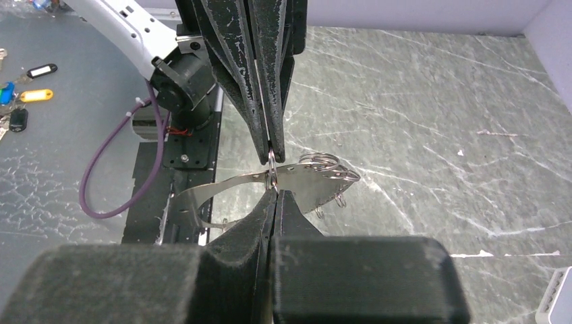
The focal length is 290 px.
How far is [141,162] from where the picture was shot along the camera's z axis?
467mm

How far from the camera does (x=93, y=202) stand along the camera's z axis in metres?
0.43

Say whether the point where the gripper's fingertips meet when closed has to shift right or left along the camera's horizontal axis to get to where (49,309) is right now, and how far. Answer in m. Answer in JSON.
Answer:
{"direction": "left", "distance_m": 0.019}

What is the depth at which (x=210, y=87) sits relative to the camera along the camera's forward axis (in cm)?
41.9

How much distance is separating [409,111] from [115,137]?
0.53m

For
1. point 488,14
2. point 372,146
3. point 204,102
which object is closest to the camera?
point 204,102

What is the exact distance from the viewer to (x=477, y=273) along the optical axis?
432 mm

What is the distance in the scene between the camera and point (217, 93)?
0.54 m

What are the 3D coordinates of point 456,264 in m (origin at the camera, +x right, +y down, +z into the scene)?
(0.249, 0.156, 0.436)

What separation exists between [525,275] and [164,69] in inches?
23.39

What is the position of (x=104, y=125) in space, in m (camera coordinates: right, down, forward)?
(-0.317, -0.059, 0.494)

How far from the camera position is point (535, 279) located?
435mm

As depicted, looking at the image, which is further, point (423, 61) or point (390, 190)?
point (423, 61)

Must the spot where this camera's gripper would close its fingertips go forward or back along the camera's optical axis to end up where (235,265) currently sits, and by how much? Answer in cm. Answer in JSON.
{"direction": "back", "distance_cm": 10.8}

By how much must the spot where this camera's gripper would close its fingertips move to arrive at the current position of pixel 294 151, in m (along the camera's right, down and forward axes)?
(0.011, -0.034, 0.355)

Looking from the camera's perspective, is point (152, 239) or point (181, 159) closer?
point (152, 239)

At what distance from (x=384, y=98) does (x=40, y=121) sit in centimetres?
61.7

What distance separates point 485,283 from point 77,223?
601 millimetres

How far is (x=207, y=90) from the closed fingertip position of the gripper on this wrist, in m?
0.31

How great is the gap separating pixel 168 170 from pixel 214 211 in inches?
3.98

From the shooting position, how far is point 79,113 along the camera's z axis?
502 millimetres

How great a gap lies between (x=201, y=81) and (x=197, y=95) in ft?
0.07

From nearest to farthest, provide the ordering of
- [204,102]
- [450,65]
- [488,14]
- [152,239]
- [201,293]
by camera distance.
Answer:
[201,293] → [152,239] → [204,102] → [450,65] → [488,14]

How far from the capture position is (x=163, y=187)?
0.45m

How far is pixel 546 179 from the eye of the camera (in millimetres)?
519

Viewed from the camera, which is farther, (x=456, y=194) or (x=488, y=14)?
(x=488, y=14)

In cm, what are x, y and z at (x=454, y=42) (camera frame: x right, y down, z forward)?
(37.9, -27.2, 67.2)
